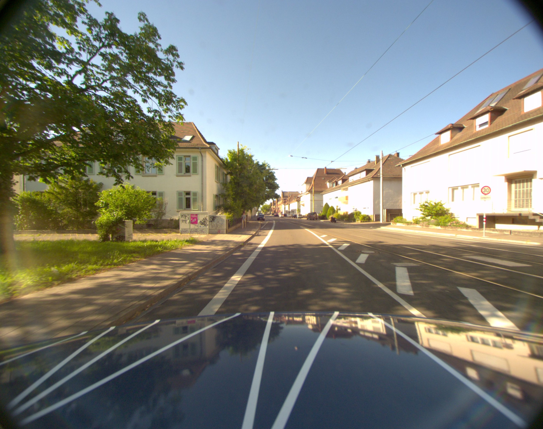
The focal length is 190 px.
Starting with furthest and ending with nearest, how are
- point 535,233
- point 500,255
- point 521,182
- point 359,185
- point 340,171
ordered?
point 340,171, point 359,185, point 521,182, point 535,233, point 500,255

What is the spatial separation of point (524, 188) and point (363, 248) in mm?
14907

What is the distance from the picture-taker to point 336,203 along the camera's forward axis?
44993 millimetres

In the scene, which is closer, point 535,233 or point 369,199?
point 535,233

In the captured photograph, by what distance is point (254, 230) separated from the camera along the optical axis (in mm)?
18792

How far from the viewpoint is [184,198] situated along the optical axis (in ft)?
58.8

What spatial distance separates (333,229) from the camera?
1695 cm

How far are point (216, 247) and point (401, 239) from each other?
32.5ft

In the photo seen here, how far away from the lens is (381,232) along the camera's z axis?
14.0 metres

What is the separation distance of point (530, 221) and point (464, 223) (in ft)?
11.3

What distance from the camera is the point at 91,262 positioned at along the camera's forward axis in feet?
18.8

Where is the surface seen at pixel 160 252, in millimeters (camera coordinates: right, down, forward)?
(-4463, 1420, 7621)

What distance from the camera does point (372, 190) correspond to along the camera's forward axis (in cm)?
3055

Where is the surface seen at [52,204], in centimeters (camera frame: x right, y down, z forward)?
(-1646, -90, 1425)

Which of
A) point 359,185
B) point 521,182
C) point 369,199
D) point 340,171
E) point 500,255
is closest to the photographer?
point 500,255

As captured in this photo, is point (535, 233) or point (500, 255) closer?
point (500, 255)

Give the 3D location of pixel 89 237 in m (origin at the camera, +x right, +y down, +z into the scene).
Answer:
(-12.45, 1.39, 13.00)

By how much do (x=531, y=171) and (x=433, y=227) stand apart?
6832 mm

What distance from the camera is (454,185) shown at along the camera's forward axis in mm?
17589

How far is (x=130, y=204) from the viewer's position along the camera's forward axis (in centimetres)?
873

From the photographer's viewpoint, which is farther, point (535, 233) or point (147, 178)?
point (147, 178)

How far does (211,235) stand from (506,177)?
21745mm

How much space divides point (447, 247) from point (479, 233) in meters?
8.48
